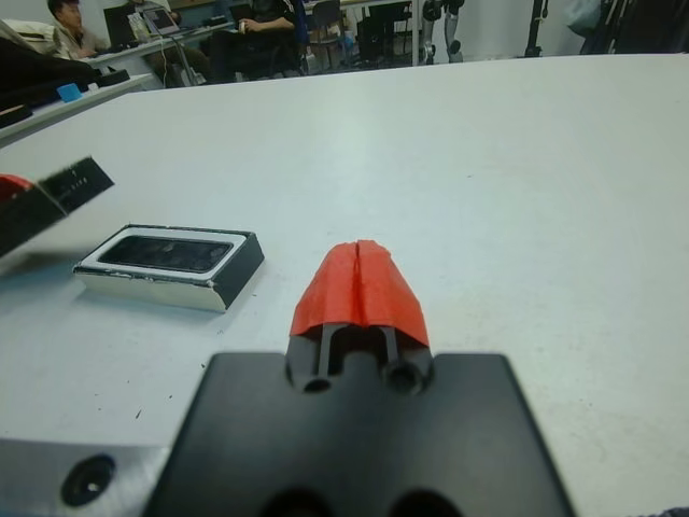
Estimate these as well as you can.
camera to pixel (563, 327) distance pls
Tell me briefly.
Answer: Measured from the camera, pixel (563, 327) is 13.4 centimeters away.
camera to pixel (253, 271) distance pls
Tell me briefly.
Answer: Measured from the camera, pixel (253, 271) is 19.2 centimeters away.
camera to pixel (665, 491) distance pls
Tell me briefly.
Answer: Measured from the camera, pixel (665, 491) is 9.0 centimeters away.
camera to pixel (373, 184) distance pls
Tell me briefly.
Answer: Measured from the camera, pixel (373, 184) is 24.7 centimeters away.
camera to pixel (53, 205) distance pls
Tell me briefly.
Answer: Measured from the camera, pixel (53, 205) is 20.6 centimeters away.
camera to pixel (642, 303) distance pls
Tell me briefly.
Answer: Measured from the camera, pixel (642, 303) is 13.7 centimeters away.
